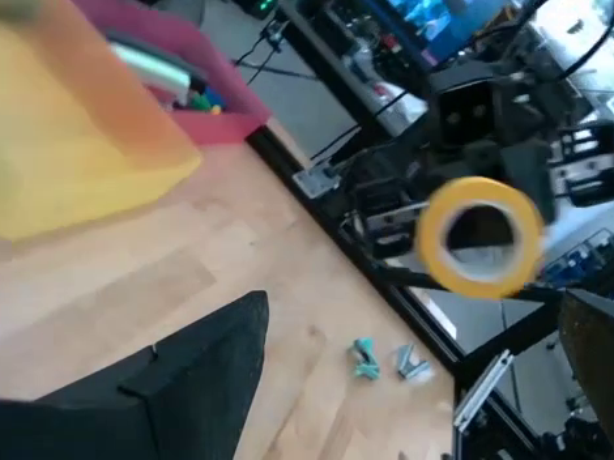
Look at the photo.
### How wide must the gripper open to fit around the yellow tape roll?
6.0 cm

### What's the z-distance of the yellow tape roll from the camera?
20.5 cm

